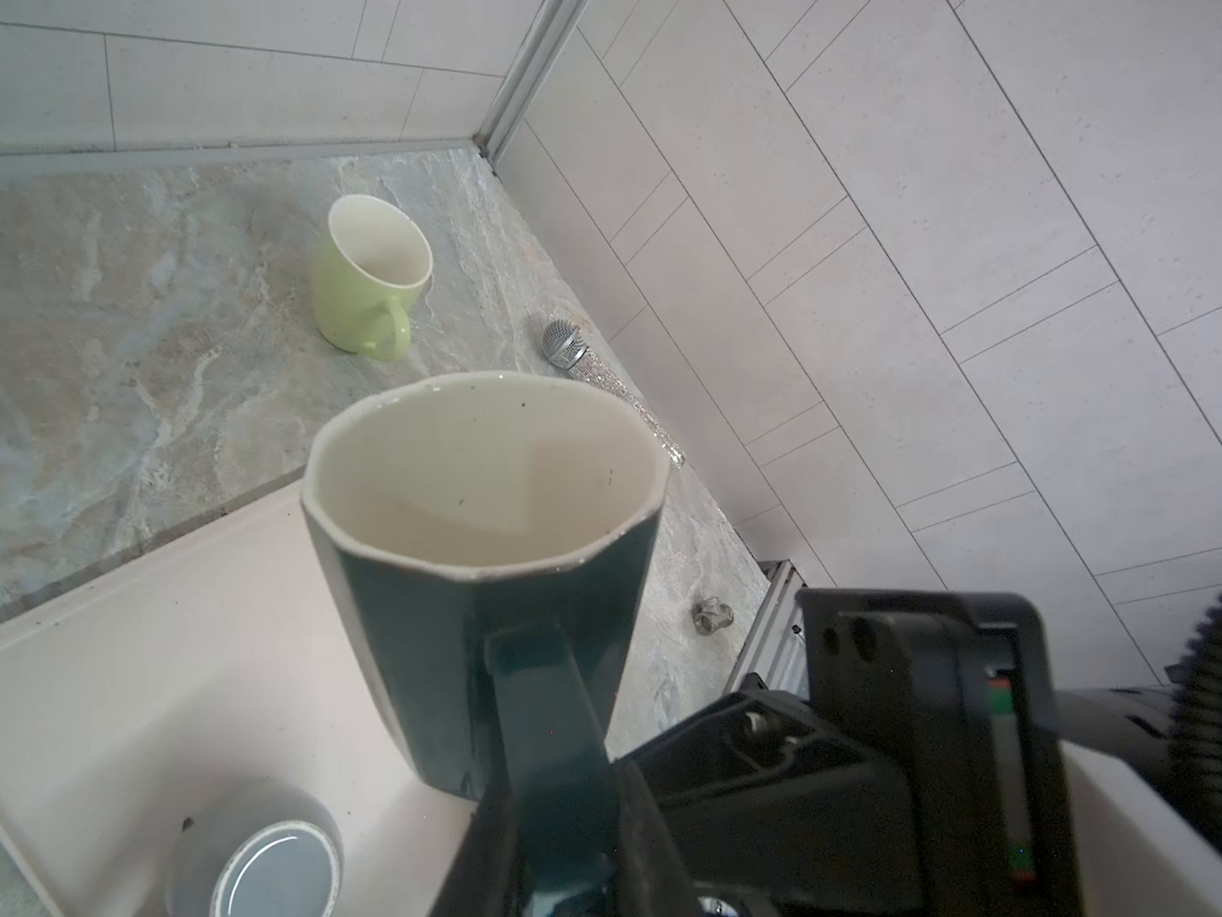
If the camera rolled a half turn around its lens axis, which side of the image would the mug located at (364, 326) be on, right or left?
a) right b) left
a
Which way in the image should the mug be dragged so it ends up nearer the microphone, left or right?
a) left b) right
b
